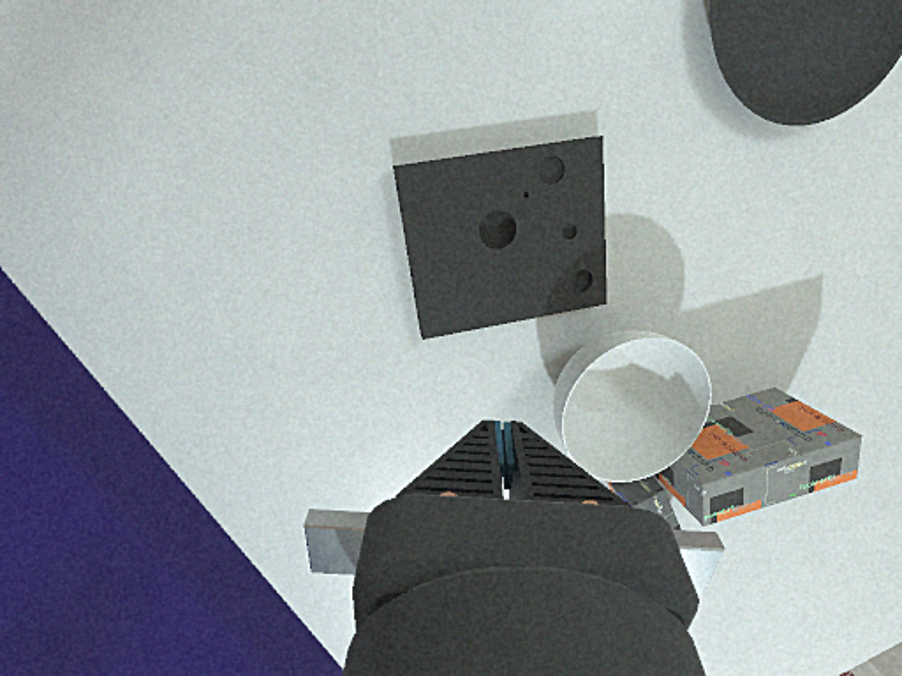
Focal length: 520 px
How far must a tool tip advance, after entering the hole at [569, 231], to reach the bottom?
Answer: roughly 0.6cm
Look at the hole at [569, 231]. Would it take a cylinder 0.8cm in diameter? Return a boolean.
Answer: true
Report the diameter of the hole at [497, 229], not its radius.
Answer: roughly 2.9cm
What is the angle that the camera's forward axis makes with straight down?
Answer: roughly 23°
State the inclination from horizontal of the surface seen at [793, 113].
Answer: roughly 33°
